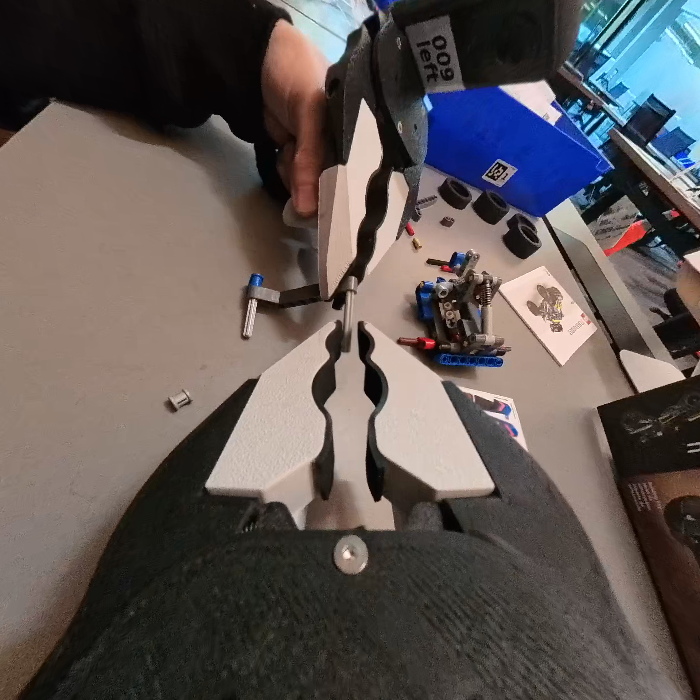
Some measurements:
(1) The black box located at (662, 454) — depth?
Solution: 229 mm.
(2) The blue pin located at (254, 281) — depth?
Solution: 179 mm.
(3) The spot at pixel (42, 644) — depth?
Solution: 91 mm.
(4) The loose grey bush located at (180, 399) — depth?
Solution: 135 mm.
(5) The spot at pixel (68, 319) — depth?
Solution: 136 mm.
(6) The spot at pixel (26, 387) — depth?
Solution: 119 mm.
